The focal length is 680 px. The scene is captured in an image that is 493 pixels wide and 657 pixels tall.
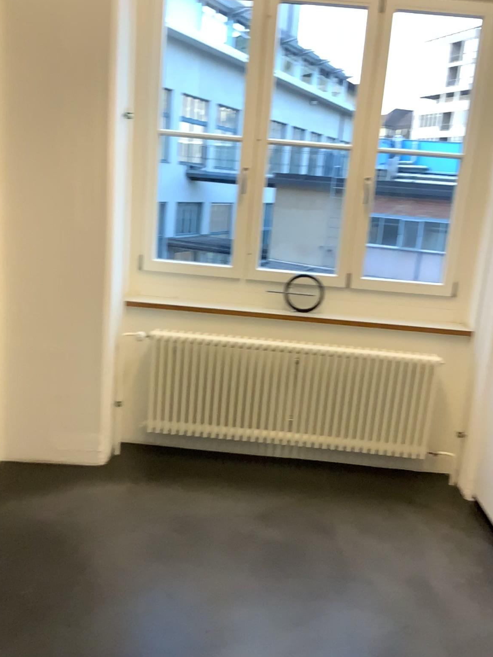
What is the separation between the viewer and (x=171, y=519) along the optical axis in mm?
3238

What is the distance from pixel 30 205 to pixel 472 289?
2.41 metres

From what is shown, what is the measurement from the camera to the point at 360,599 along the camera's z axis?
2.72 meters

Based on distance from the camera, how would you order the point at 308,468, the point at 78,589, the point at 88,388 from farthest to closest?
the point at 308,468 > the point at 88,388 > the point at 78,589

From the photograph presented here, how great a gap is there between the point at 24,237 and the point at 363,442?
85.1 inches

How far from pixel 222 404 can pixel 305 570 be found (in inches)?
48.4

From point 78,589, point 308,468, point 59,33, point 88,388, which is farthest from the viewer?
point 308,468

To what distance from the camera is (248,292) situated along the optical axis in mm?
4093

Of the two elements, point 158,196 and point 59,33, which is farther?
point 158,196

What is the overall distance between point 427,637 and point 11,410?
2365mm

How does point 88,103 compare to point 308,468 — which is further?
point 308,468

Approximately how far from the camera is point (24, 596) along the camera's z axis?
8.38ft

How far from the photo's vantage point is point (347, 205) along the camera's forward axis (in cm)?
390

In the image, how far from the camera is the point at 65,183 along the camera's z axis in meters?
3.44

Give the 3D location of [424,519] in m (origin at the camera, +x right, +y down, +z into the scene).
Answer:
(0.90, 0.96, 3.43)

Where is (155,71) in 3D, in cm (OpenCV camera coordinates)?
(-51, -144, 385)

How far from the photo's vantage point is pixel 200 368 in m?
3.88

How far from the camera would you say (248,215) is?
3962 mm

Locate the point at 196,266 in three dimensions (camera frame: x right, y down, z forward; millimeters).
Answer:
(-301, -376, 4151)

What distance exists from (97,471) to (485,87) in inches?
118

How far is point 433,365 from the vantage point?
3.81m

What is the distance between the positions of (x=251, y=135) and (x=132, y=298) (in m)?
1.16

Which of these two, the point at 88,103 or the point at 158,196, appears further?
the point at 158,196
